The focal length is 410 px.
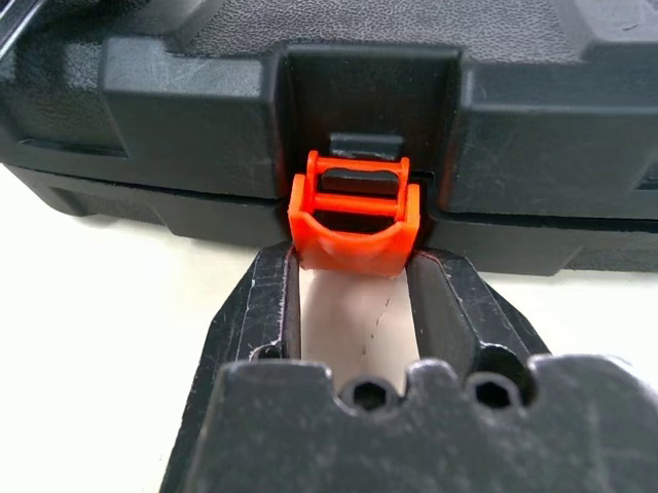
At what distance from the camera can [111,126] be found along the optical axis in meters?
0.08

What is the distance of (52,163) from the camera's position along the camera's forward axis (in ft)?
0.33

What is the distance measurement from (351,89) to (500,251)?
54 millimetres

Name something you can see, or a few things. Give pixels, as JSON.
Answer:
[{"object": "orange latch", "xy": [352, 220]}]

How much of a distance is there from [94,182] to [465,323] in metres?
0.10

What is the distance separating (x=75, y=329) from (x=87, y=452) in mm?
35

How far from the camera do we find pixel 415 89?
7.6 centimetres

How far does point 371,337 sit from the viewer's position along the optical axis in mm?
112

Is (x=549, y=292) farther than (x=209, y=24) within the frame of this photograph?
Yes

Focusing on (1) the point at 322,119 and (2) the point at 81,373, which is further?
(2) the point at 81,373

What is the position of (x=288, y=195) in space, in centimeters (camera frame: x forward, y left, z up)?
(9.1, 0.8, 1.1)

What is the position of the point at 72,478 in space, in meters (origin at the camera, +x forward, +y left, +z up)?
(0.091, 0.057, -0.053)

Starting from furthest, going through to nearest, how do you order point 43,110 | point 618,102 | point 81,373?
1. point 81,373
2. point 43,110
3. point 618,102

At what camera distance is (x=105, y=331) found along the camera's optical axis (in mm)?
113

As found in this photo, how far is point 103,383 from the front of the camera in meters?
0.10

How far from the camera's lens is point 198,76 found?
0.236 feet

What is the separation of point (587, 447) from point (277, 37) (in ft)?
0.26

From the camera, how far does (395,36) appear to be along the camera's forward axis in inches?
2.93
